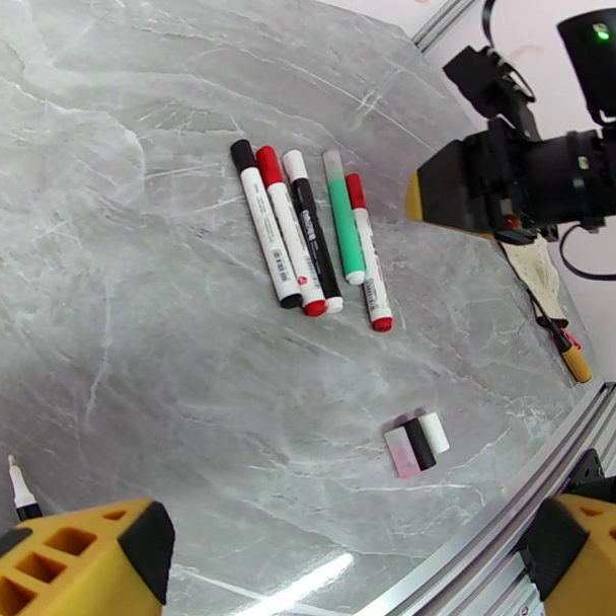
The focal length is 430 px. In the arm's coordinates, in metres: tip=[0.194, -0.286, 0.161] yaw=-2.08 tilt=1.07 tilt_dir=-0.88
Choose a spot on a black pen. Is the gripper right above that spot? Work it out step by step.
Black pen: pixel (26, 506)
Where the gripper would land: (203, 517)
Offset right in the picture: about -0.102 m
Offset up in the picture: about -0.014 m, after correcting for the viewing angle (in raw pixels, the point is above the landing spot)
Picture right, in the arm's axes = (cos(yaw), sin(yaw)) = (cos(-2.08), sin(-2.08)) = (-0.487, -0.873)
Picture up, in the arm's axes = (-sin(yaw), cos(yaw)) = (0.873, -0.487)
Move = offset right * picture right + offset up * picture up = -0.102 * (-0.487, -0.873) + (-0.014) * (0.873, -0.487) = (0.037, 0.096) m
Goal = tip + move = (0.194, -0.286) + (0.037, 0.096) = (0.231, -0.190) m
Distance to move = sqrt(0.037^2 + 0.096^2) = 0.103 m
Lined up (within 0.02 m)? 0.103 >= 0.02, so no
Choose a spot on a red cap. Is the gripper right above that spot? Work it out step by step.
Red cap: pixel (265, 157)
Where the gripper would land: (203, 517)
Offset right in the picture: about 0.004 m
Offset up in the picture: about 0.261 m
Picture right, in the arm's axes = (cos(yaw), sin(yaw)) = (cos(-2.08), sin(-2.08)) = (-0.487, -0.873)
Picture up, in the arm's axes = (-sin(yaw), cos(yaw)) = (0.873, -0.487)
Move = offset right * picture right + offset up * picture up = 0.004 * (-0.487, -0.873) + 0.261 * (0.873, -0.487) = (0.226, -0.131) m
Goal = tip + move = (0.194, -0.286) + (0.226, -0.131) = (0.420, -0.417) m
Distance to move = sqrt(0.226^2 + (-0.131)^2) = 0.261 m
Lined up (within 0.02 m)? 0.261 >= 0.02, so no
